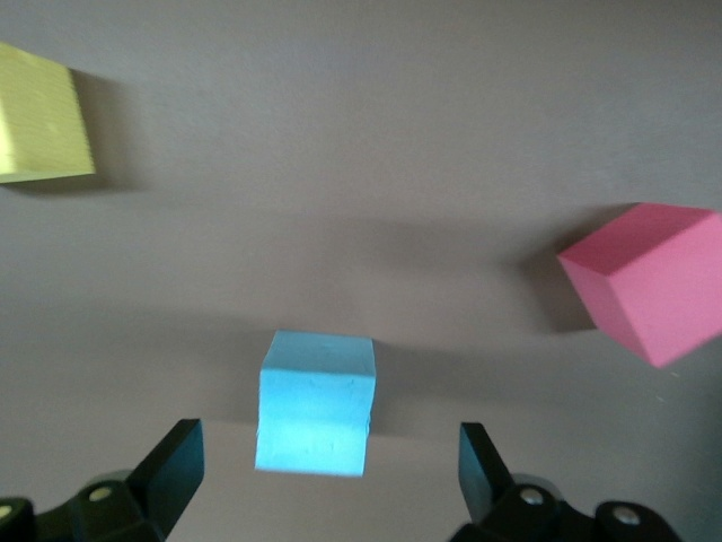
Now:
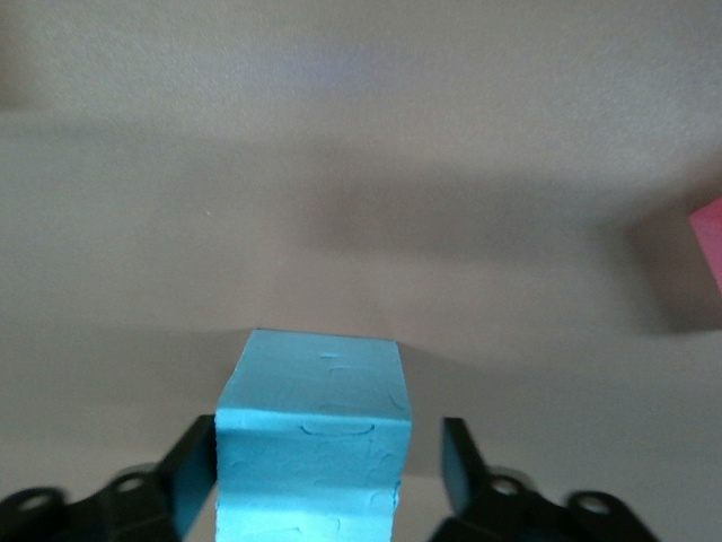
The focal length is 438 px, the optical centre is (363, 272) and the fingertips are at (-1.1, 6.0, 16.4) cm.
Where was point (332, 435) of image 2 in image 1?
[329, 386]
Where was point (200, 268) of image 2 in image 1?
[243, 289]
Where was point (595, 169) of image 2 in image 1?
[497, 222]
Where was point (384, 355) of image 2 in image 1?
[362, 346]
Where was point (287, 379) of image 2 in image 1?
[301, 356]
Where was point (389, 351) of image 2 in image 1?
[366, 344]
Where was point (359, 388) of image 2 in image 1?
[345, 361]
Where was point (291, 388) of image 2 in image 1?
[304, 360]
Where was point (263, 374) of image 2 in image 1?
[286, 353]
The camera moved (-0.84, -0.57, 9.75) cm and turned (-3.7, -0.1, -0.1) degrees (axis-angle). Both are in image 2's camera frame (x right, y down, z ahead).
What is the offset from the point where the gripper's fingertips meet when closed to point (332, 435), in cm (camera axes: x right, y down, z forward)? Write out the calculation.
Match in image 1: (329, 386)
Lens distortion: small
With the camera's turn undone = (329, 386) rotated by (3.7, 0.1, 0.1) degrees = (330, 356)
Parallax in y = 356 - 435 = -79 px
Pixels from centre = 356 - 272 = 84 px
Depth = (focal length * move down - pixels from centre * move ahead) / parallax = (438 * (-0.57) - 84 * 9.75) / (-79) = (-249.66 - 819) / (-79) = -1068.66 / (-79) = 13.5 cm
Right of the camera = (x - centre x) * depth / focal length = (332 - 363) * 13.5 / 438 = -1.0 cm
Down from the camera = (y - centre y) * depth / focal length = (435 - 272) * 13.5 / 438 = 5.0 cm
From the fingertips = (right, down, depth) - fingertips = (-1.0, 5.0, 13.5) - (-1.1, 6.0, 16.4) = (0.1, -1.0, -2.9) cm
Would the fingertips close on that exact spot? maybe
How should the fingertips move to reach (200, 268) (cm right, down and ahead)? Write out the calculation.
Match in image 1: (243, 289)
Lens distortion: small
With the camera's turn undone = (243, 289) rotated by (3.7, 0.1, 0.1) degrees = (244, 260)
Parallax in x = 244 - 200 = 44 px
Pixels from centre = 244 - 363 = -119 px
Depth = (focal length * move right - pixels from centre * move ahead) / parallax = (438 * (-0.84) - (-119) * 9.75) / 44 = (-367.92 - (-1160.25)) / 44 = 792.33 / 44 = 18.0 cm
Right of the camera = (x - centre x) * depth / focal length = (200 - 363) * 18.0 / 438 = -6.7 cm
Down from the camera = (y - centre y) * depth / focal length = (268 - 272) * 18.0 / 438 = -0.2 cm
From the fingertips = (right, down, depth) - fingertips = (-6.7, -0.2, 18.0) - (-1.1, 6.0, 16.4) = (-5.6, -6.2, 1.6) cm
Would the fingertips close on that exact spot? no
